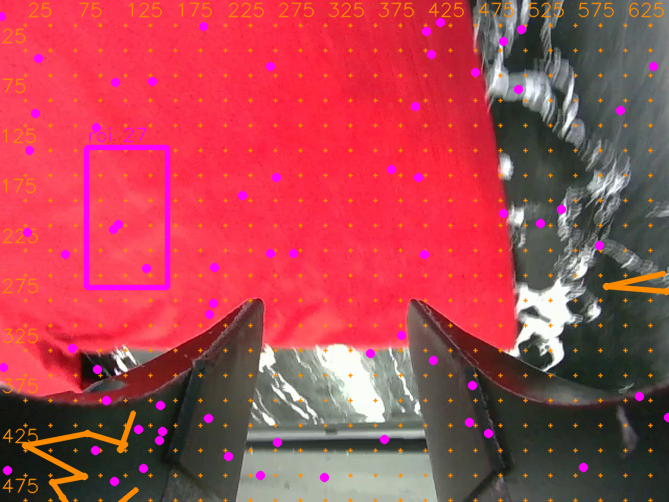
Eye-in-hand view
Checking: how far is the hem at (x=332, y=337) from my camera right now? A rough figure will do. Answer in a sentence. As far as I can tell, the hem at (x=332, y=337) is 269 mm from the camera.
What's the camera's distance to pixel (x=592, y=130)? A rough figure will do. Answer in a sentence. Seen from the camera, pixel (x=592, y=130) lies at a depth of 160 mm.
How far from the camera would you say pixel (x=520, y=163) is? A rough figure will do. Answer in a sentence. The distance from the camera to pixel (x=520, y=163) comes out to 175 mm.
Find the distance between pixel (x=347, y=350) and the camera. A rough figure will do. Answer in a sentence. From the viewpoint of this photo, pixel (x=347, y=350) is 277 mm away.
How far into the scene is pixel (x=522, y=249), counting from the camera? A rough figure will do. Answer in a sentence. The distance from the camera to pixel (x=522, y=249) comes out to 199 mm.
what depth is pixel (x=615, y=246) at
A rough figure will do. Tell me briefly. Pixel (x=615, y=246) lies at roughly 186 mm from the camera.
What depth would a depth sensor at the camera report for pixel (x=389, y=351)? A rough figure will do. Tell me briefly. Pixel (x=389, y=351) is at a depth of 268 mm.
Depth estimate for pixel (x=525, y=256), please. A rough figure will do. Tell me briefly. Looking through the camera, pixel (x=525, y=256) is about 201 mm away.
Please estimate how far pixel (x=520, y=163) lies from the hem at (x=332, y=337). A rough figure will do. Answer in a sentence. The actual distance between pixel (x=520, y=163) and the hem at (x=332, y=337) is close to 155 mm.
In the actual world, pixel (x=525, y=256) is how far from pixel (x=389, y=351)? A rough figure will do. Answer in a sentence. Measured point to point, pixel (x=525, y=256) and pixel (x=389, y=351) are 109 mm apart.
